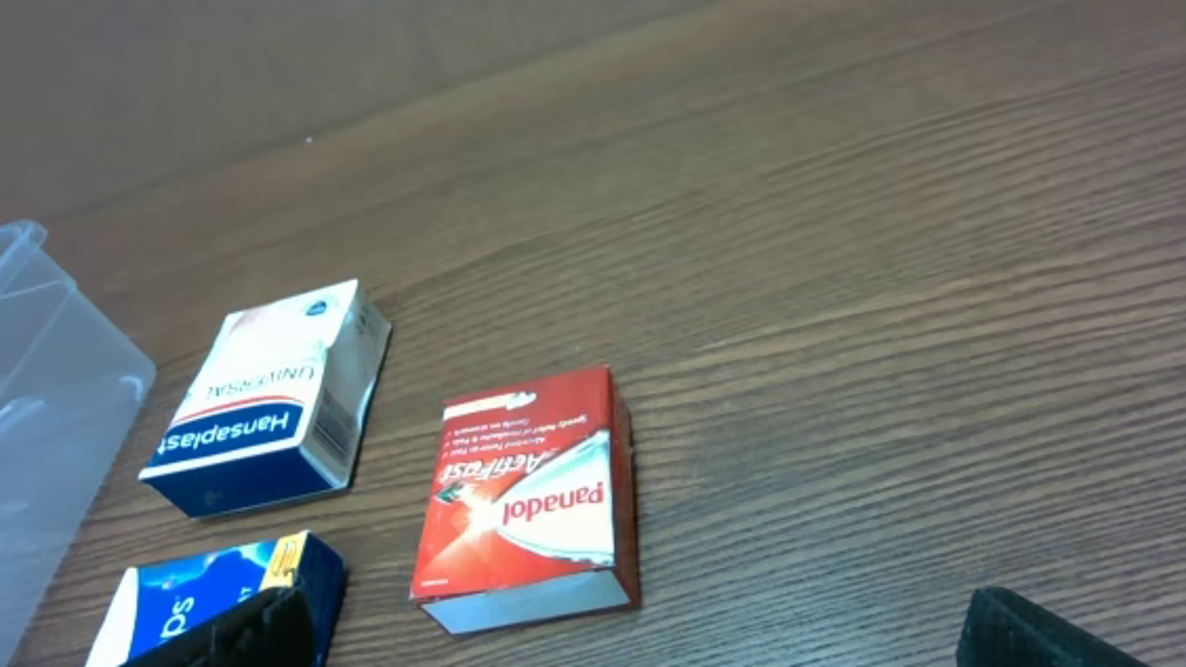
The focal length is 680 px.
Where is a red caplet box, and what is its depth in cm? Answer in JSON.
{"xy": [528, 548], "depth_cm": 21.9}
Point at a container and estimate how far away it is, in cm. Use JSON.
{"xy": [55, 371], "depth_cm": 32.8}
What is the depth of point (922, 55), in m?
0.42
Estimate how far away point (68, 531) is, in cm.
31.9
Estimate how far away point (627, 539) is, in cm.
23.3
